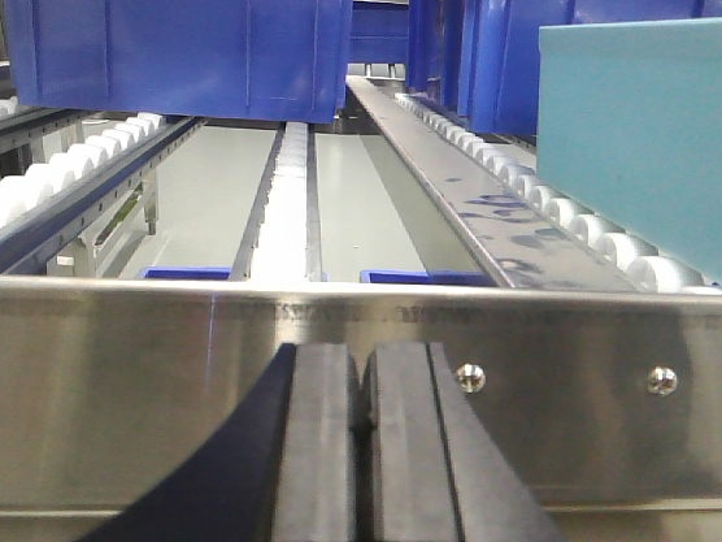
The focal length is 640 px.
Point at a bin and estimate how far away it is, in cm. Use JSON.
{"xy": [664, 138], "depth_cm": 29.0}
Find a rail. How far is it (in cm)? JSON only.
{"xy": [143, 373], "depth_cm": 18.1}
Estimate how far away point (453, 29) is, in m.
0.74
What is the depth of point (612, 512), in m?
0.21
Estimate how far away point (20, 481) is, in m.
0.18
